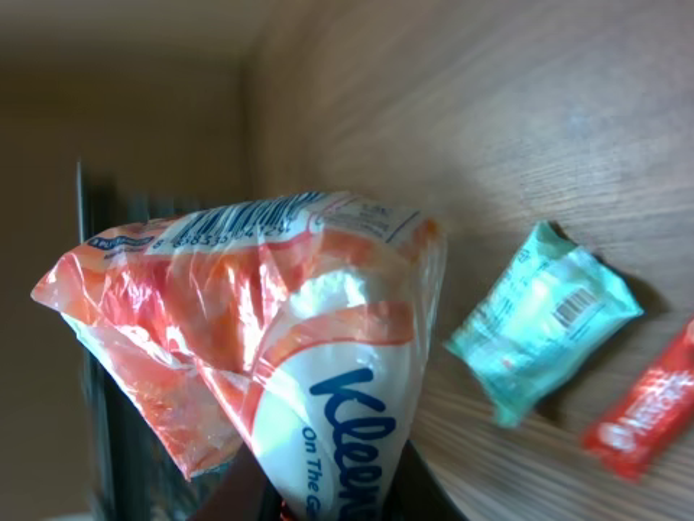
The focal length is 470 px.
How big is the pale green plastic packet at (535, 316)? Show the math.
Physical span ~ 10.9 cm
Edge pixels: (475, 371), (597, 261)
Span in pixels = sqrt((597 - 475)**2 + (371 - 261)**2) = 164 px
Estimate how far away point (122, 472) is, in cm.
36.2
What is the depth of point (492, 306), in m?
0.322
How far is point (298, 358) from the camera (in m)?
0.063
